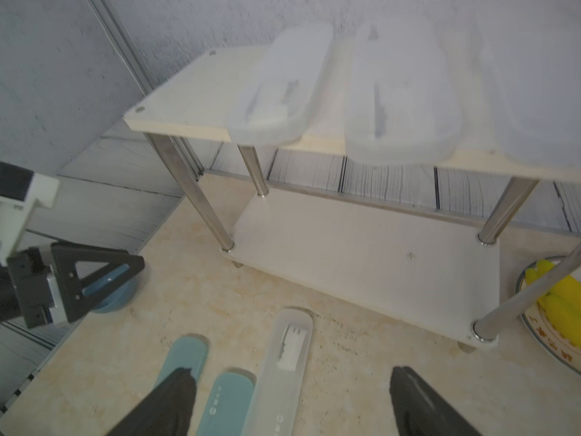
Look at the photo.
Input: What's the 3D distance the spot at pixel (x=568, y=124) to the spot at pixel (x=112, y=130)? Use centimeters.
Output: 81.6 centimeters
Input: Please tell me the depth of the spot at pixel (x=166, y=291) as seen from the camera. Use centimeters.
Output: 55.8 centimeters
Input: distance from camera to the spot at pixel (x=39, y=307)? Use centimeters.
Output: 22.2 centimeters
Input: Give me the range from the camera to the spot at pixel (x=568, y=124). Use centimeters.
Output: 14.0 centimeters
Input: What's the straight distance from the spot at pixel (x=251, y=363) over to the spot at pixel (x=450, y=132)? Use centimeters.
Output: 43.4 centimeters
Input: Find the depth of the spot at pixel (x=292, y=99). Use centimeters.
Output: 22.2 centimeters
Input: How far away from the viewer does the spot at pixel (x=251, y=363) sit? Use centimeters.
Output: 42.7 centimeters
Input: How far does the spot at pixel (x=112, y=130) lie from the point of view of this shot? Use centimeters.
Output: 64.6 centimeters
